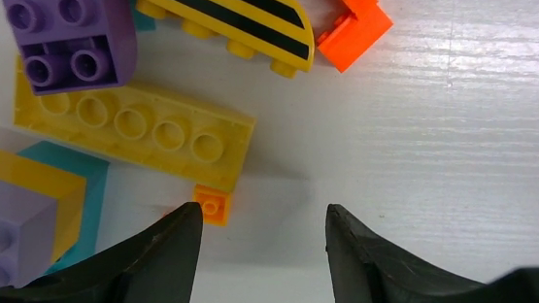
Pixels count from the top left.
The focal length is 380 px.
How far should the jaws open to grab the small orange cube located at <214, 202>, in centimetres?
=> 1.6 centimetres
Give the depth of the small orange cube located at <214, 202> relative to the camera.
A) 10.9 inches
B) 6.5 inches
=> B)
